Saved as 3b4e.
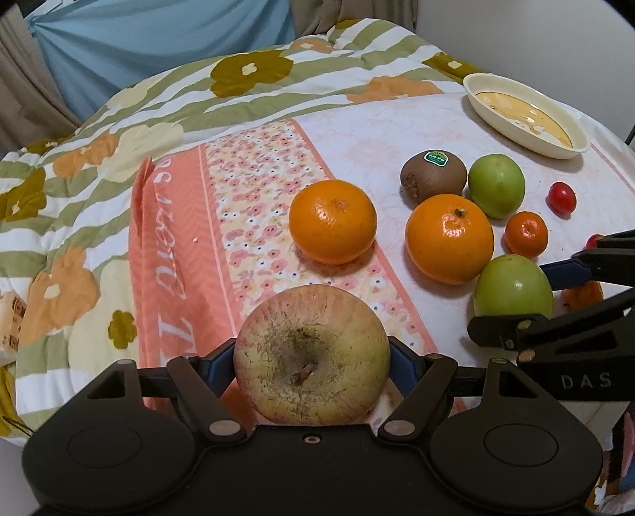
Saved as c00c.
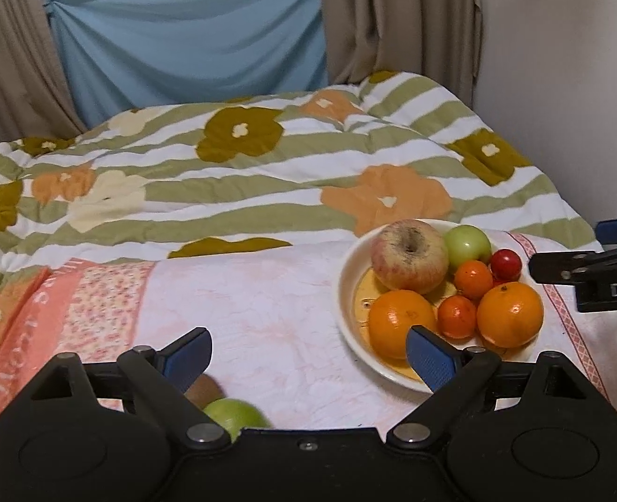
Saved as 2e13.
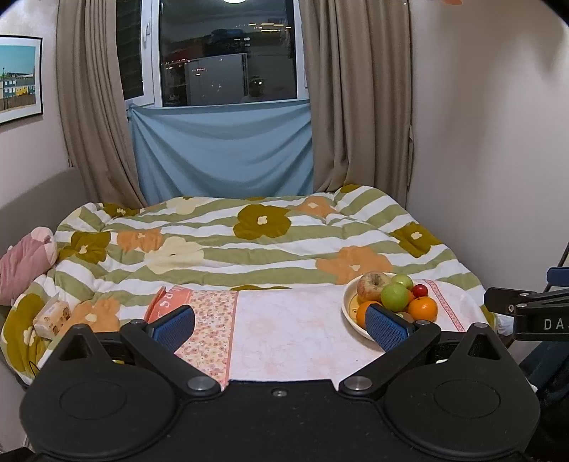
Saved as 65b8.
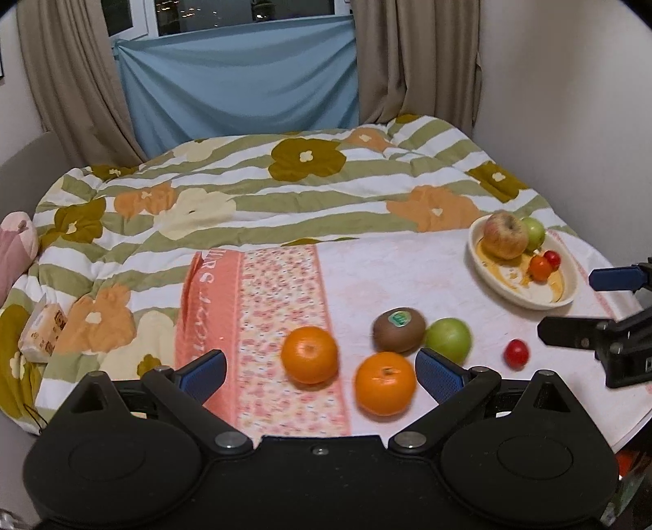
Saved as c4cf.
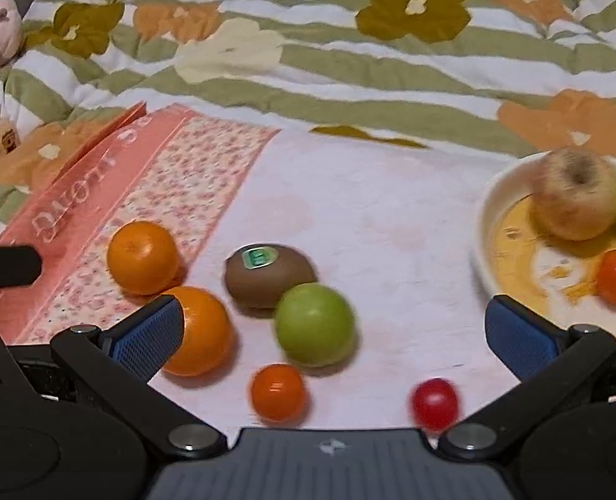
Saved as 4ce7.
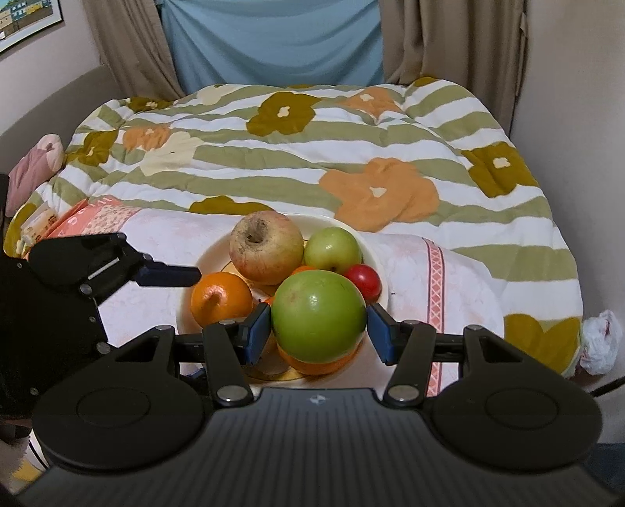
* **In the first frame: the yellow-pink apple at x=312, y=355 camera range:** 12cm
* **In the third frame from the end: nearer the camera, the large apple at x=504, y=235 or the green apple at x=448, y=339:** the green apple
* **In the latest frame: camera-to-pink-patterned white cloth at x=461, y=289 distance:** 27cm
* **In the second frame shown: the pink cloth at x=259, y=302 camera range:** 35cm
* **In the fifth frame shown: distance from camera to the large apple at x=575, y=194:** 29cm
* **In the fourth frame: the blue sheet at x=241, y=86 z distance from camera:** 121cm
